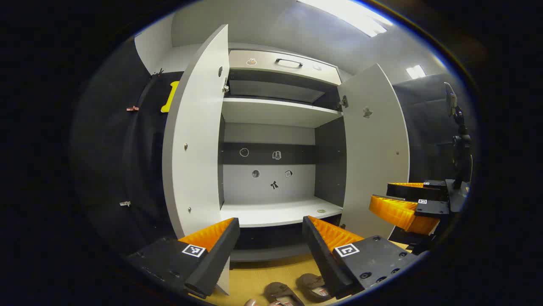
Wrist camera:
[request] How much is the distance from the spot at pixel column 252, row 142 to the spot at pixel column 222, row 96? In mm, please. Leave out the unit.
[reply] 319
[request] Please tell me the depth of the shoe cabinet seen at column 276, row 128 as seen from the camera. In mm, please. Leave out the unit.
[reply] 705
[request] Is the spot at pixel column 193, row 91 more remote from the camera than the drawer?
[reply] no
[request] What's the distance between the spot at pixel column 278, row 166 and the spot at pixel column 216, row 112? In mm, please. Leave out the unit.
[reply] 438
